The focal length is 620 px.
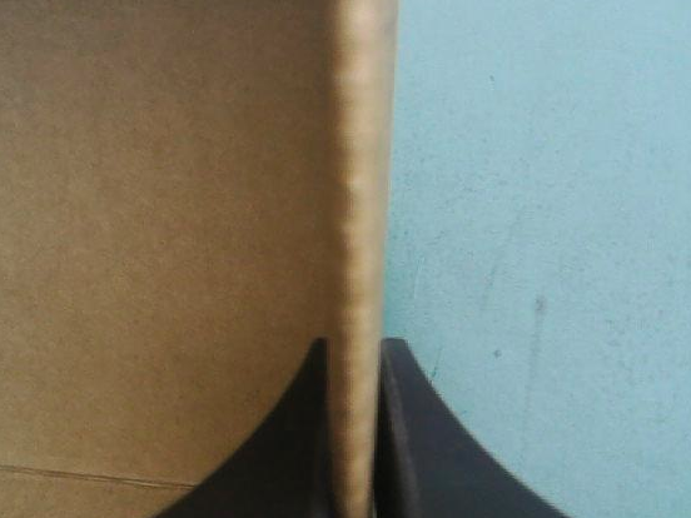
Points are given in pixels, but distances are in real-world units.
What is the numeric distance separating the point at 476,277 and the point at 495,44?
154 mm

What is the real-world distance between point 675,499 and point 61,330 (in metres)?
0.321

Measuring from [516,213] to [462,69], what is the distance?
0.330 ft

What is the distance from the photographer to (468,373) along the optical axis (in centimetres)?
35.8

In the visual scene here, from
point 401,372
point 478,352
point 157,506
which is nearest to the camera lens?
point 401,372

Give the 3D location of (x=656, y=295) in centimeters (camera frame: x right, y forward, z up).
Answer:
(18.1, 36.3, -2.1)

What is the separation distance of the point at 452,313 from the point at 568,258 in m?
0.077

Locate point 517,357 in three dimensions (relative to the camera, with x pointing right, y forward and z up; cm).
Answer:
(9.9, 35.9, -5.6)

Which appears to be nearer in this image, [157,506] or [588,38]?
[157,506]

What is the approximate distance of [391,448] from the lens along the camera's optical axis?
88 mm

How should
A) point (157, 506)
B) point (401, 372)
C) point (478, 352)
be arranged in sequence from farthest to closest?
point (478, 352), point (157, 506), point (401, 372)

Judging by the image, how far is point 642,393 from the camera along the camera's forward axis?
13.91 inches

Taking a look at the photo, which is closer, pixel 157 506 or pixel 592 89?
pixel 157 506

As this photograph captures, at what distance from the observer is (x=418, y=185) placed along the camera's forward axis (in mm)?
379

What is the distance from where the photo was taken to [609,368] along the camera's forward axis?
356mm

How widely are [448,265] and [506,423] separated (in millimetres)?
93

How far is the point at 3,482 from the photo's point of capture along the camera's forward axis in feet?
0.745

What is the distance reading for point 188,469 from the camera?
0.213m

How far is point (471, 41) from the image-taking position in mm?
396

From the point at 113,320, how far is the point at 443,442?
0.485 ft

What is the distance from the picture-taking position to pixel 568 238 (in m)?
0.371

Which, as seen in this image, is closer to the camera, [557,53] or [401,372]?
[401,372]

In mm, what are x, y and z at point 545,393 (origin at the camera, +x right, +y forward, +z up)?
(113, 355, -76)
